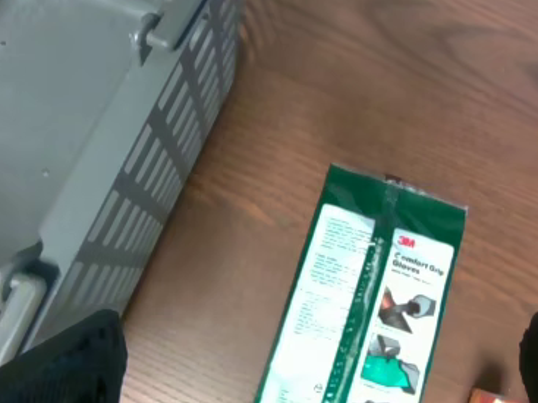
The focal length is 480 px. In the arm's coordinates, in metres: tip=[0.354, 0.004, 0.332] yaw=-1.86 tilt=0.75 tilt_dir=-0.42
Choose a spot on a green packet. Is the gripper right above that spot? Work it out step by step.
Green packet: pixel (343, 380)
Where the gripper would land: (272, 313)
Offset right in the image ≈ 0.061 m
Offset up in the image ≈ -0.054 m
Image right, in the arm's axes = (cos(yaw), sin(yaw)) = (cos(-1.86), sin(-1.86)) = (-0.285, -0.958)
Image up, in the arm's axes = (-sin(yaw), cos(yaw)) = (0.958, -0.285)
Move = offset right * image right + offset up * image up = 0.061 * (-0.285, -0.958) + (-0.054) * (0.958, -0.285) = (-0.069, -0.043) m
Target = tip + move = (0.354, 0.004) + (-0.069, -0.043) = (0.285, -0.039) m
Distance to move = sqrt((-0.069)^2 + (-0.043)^2) = 0.081 m
Lined up (within 0.02 m)? 0.081 >= 0.02, so no
